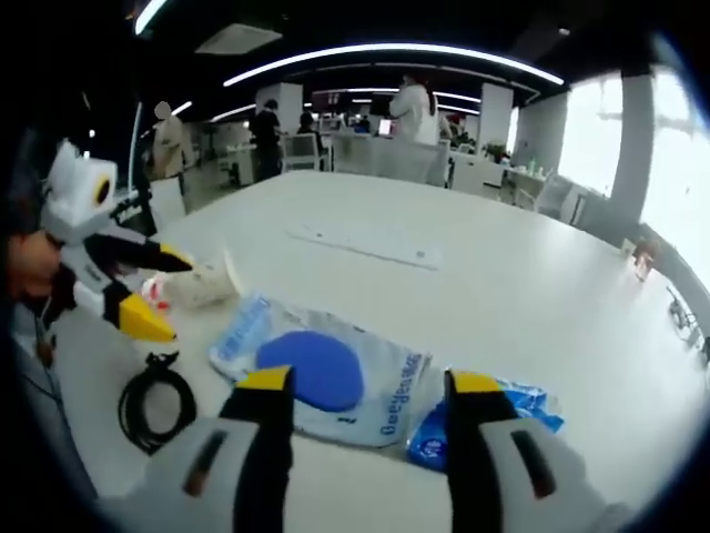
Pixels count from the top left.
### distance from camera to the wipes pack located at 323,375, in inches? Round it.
Approximately 8 inches

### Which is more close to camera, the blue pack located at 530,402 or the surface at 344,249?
The blue pack located at 530,402

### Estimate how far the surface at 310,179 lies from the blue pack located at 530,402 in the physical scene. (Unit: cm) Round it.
Approximately 96 centimetres

